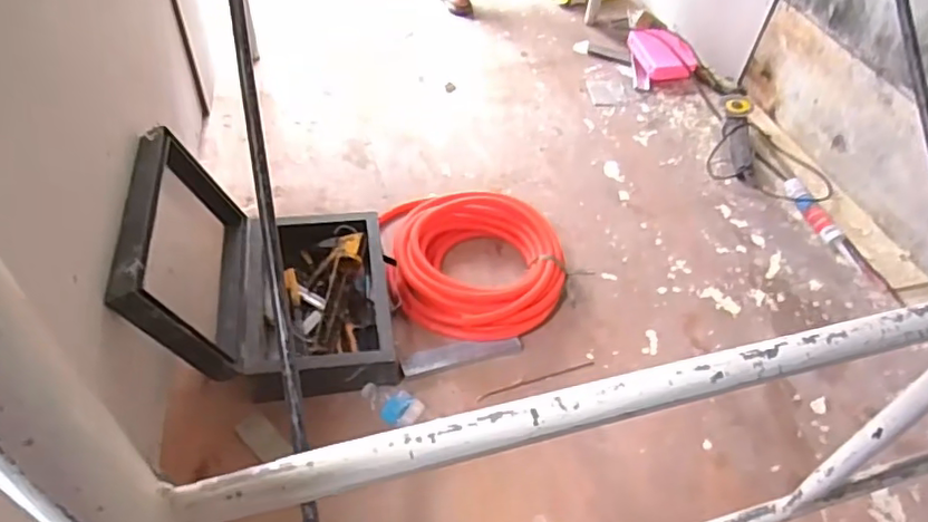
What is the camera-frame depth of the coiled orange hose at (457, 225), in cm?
144.6
